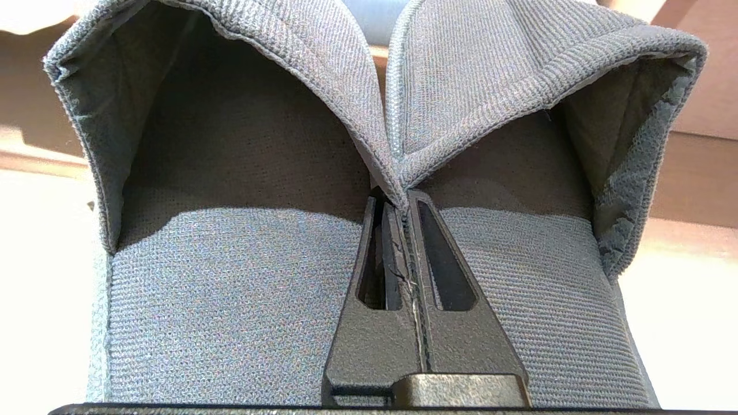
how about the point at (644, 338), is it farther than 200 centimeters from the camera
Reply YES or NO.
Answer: NO
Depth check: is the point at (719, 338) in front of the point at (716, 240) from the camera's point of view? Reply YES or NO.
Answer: YES
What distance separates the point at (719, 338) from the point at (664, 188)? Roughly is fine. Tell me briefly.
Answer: The point at (719, 338) and the point at (664, 188) sit about 43 centimeters from each other.
